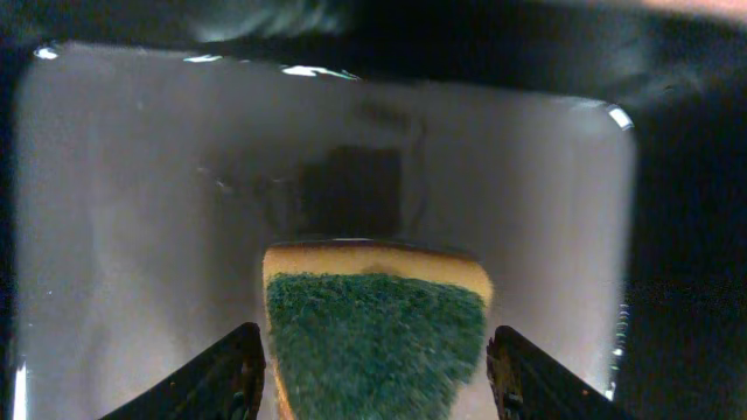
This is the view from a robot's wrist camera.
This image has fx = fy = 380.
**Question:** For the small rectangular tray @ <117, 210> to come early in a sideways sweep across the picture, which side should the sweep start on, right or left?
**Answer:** left

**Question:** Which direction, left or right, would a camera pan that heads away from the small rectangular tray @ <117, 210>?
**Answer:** right

